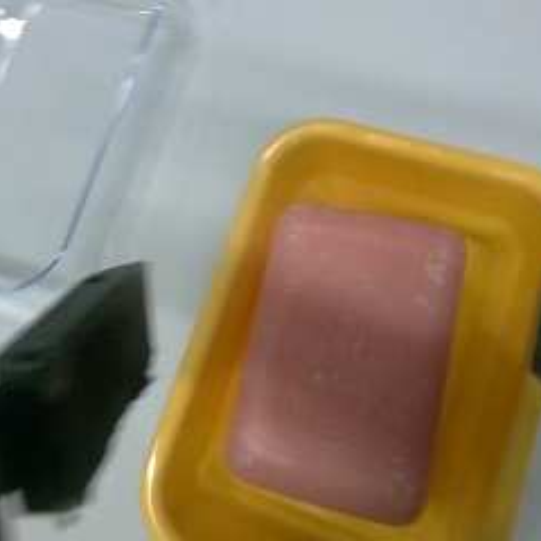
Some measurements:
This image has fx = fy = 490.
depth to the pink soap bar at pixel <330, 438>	12 cm
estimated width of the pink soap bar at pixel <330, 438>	5 cm
